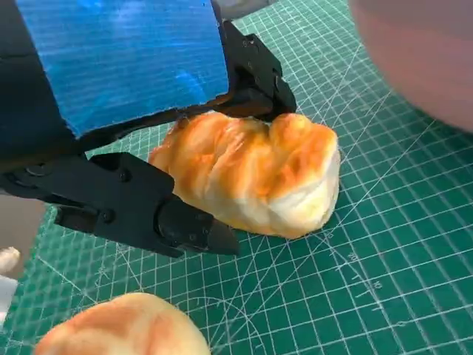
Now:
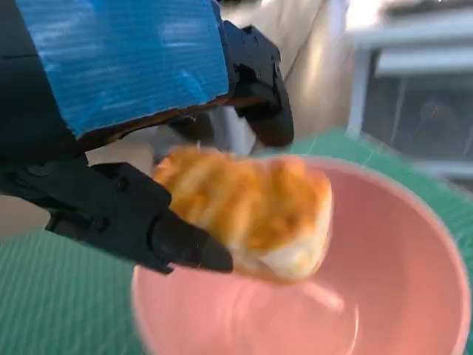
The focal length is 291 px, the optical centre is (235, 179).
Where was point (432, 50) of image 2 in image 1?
out of view
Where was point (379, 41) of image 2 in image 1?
out of view
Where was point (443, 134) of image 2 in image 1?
out of view
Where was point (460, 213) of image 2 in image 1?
out of view
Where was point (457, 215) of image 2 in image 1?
out of view
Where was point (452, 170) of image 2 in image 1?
out of view
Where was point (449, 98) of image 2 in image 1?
out of view
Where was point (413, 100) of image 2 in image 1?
out of view
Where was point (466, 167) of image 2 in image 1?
out of view
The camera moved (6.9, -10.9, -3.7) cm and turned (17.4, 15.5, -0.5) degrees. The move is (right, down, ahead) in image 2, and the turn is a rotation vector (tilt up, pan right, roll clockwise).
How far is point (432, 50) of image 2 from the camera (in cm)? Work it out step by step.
Match in image 1: out of view, so can't triangulate
Depth by eye ≈ 77.7 cm
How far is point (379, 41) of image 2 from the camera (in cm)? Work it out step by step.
Match in image 1: out of view, so can't triangulate
Depth by eye ≈ 78.3 cm
